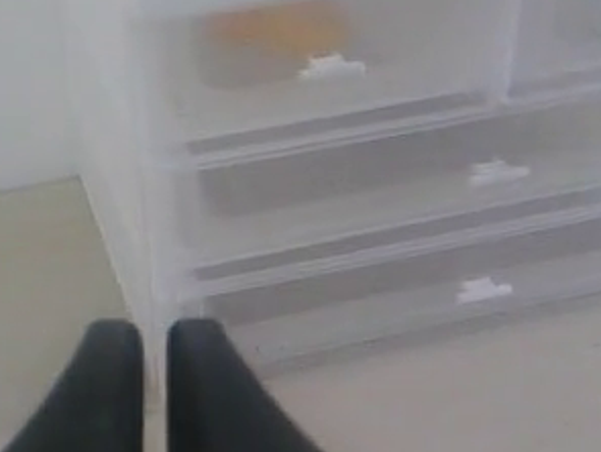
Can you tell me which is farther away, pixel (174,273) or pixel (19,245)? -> pixel (19,245)
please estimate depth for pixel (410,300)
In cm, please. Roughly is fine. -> 54 cm
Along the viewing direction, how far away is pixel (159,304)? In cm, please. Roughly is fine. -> 48 cm
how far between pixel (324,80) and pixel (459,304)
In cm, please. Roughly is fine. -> 16 cm
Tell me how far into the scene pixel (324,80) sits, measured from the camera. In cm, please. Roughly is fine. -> 46 cm
